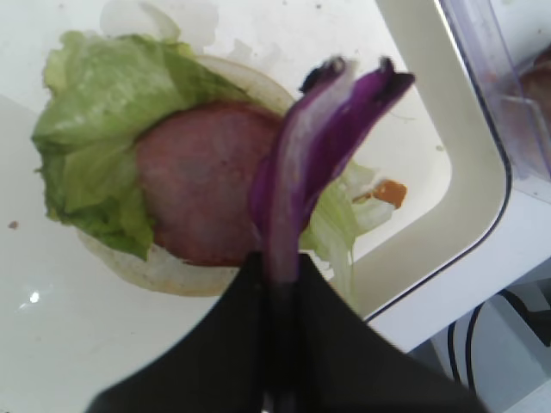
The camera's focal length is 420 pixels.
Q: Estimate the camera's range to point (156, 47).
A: I'd say 12.1 cm.
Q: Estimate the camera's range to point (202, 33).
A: I'd say 14.8 cm.
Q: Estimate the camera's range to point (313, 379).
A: I'd say 6.2 cm.
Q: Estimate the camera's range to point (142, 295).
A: I'd say 17.9 cm.
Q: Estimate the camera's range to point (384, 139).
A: I'd say 17.9 cm.
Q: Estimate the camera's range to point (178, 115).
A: I'd say 13.1 cm.
